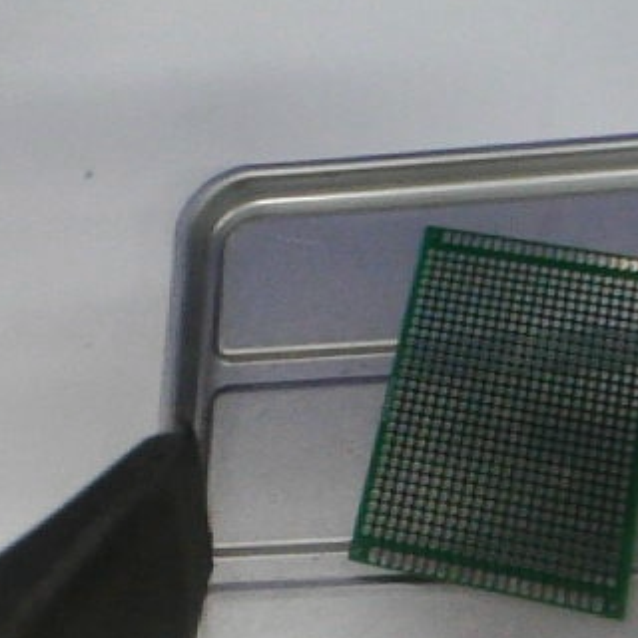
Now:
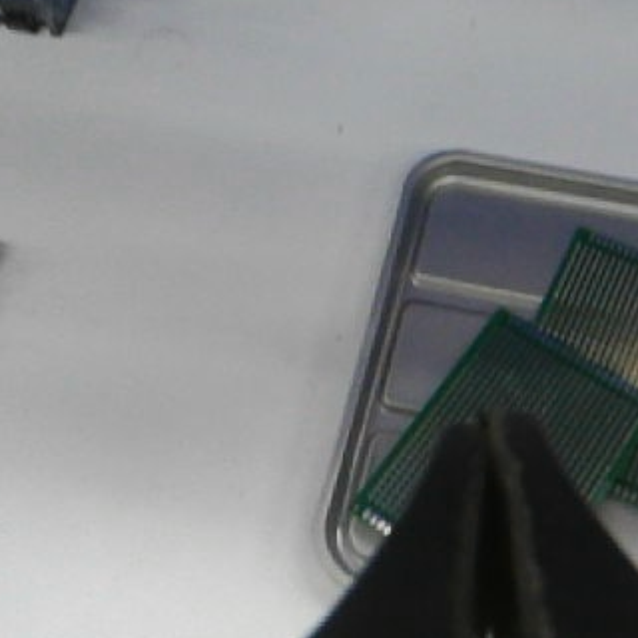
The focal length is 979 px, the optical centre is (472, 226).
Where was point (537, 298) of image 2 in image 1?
[390, 342]
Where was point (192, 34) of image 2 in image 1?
out of view
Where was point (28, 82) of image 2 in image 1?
out of view
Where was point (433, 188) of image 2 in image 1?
[222, 224]
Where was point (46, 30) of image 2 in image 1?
out of view
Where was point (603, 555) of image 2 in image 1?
on the gripper
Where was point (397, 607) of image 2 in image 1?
on the gripper
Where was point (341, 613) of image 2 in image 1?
on the gripper
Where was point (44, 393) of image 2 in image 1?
out of view
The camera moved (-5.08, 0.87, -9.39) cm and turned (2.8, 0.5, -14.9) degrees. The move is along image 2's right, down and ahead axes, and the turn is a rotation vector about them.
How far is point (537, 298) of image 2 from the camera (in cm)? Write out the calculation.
Match in image 1: (390, 342)
Lens distortion: small
Corrected for the turn = (390, 342) rotated by (-2.8, -0.5, 14.9) degrees = (347, 364)
Parallax in x = 347 - 537 = -190 px
Pixels from centre = 347 - 472 = -125 px
Depth = (focal length * move right - pixels from centre * move ahead) / parallax = (979 * (-5.08) - (-125) * (-9.39)) / (-190) = (-4973.32 - 1173.75) / (-190) = -6147.07 / (-190) = 32.4 cm
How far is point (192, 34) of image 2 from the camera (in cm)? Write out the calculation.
Match in image 1: out of view, so can't triangulate
Estimated depth ~ 37.6 cm
